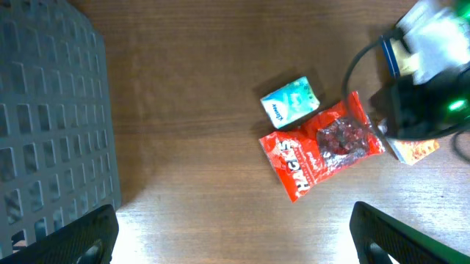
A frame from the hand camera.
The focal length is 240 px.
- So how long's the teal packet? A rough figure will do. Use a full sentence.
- Lengthwise, the teal packet comes in at around 7 cm.
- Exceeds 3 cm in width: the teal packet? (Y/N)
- Y.
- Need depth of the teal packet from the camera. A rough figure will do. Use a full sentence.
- The teal packet sits 36 cm from the camera.
